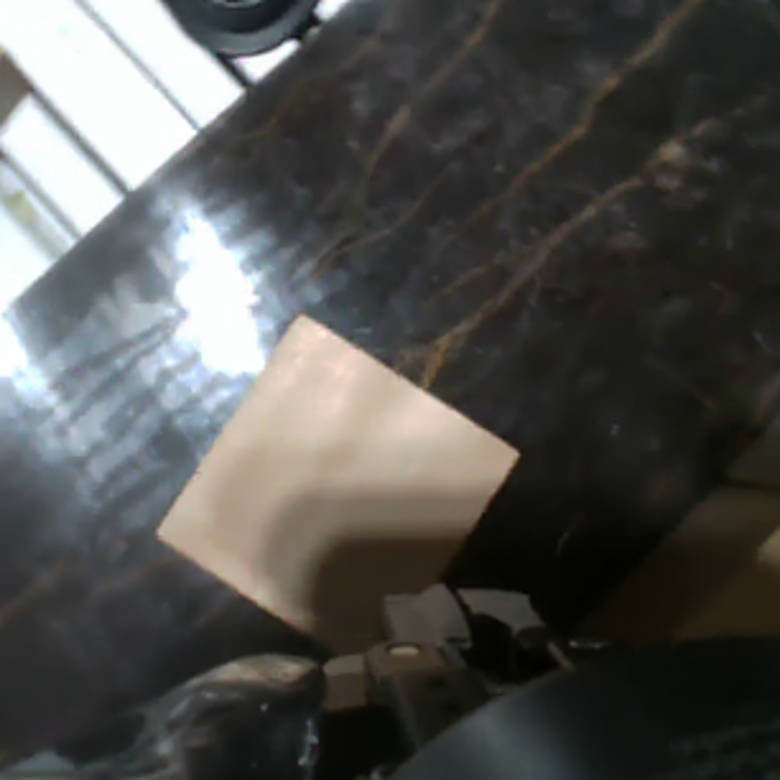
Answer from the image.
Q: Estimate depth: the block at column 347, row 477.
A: Approx. 255 mm
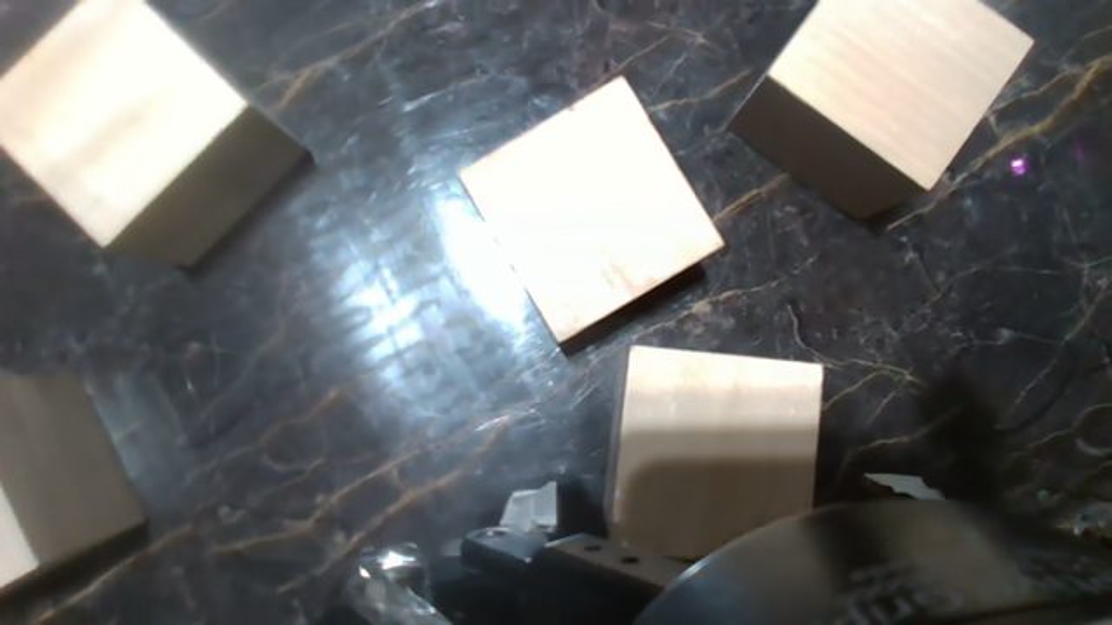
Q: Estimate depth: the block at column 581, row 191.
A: Approx. 237 mm
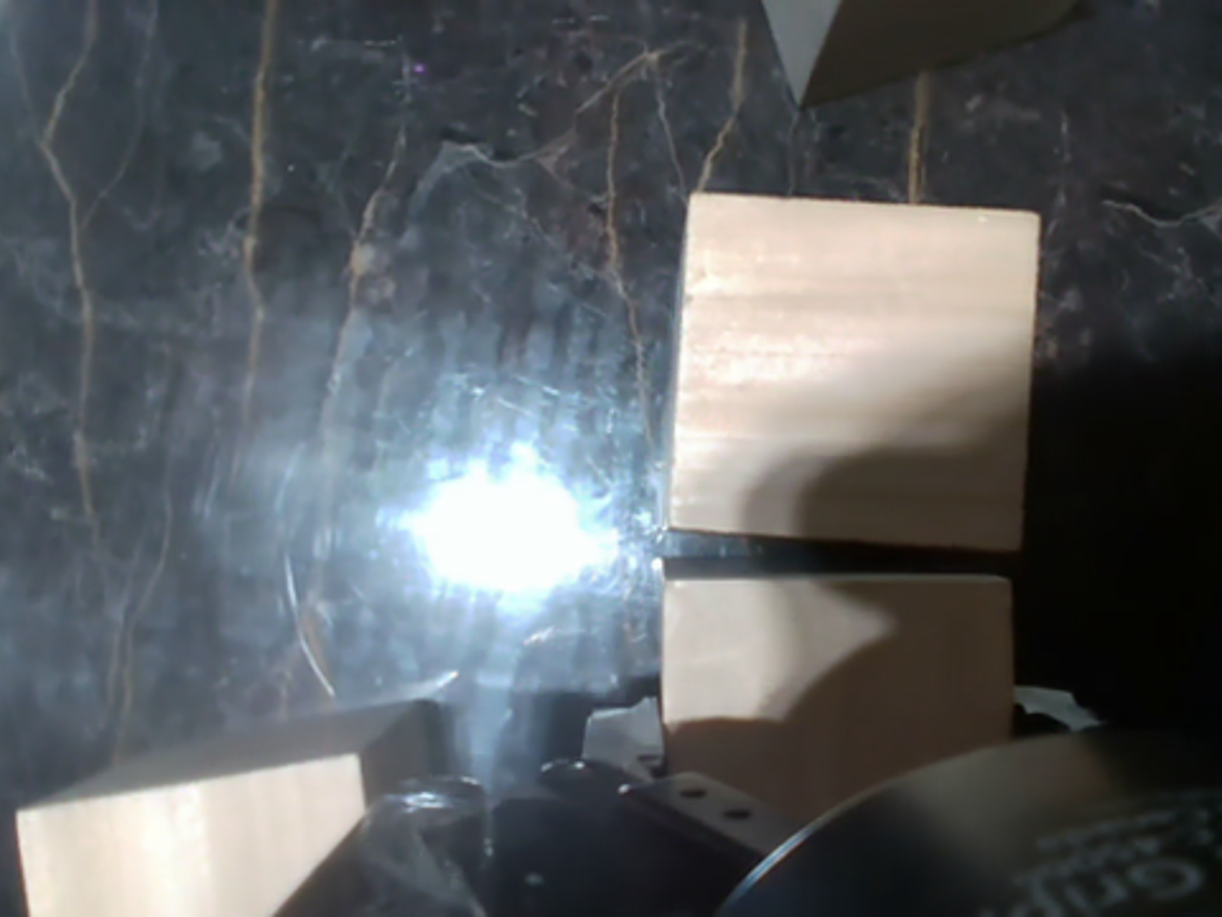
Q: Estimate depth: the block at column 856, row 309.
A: Approx. 199 mm
